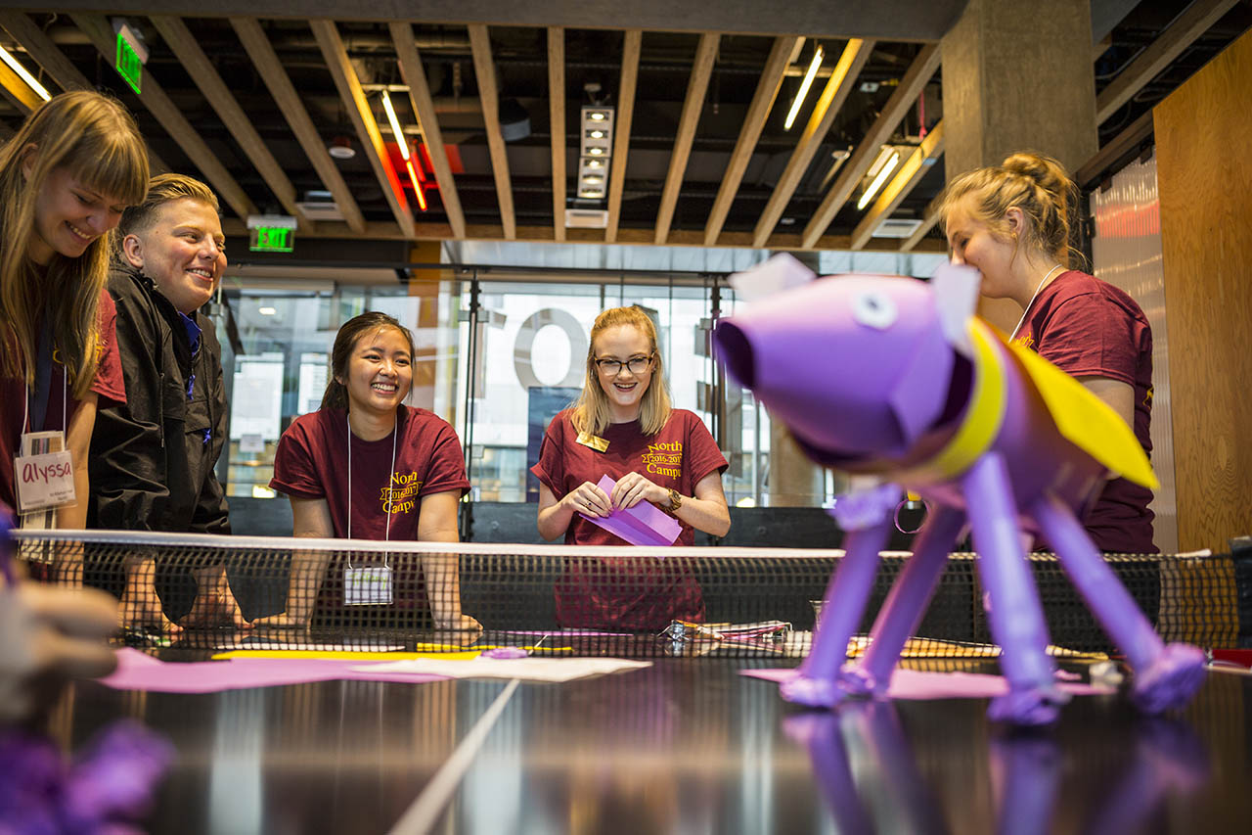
<question>Can you see whether the purple paper dog sculpture or the woman wearing glasses is farther from the camera?</question>
<answer>the woman wearing glasses</answer>
<question>Of the ping pong net and the white lanyard located at (388, 485), which sits deeper in the scene?</question>
<answer>the white lanyard</answer>
<question>Whats the length of the ping pong net</question>
<answer>1.70 m</answer>
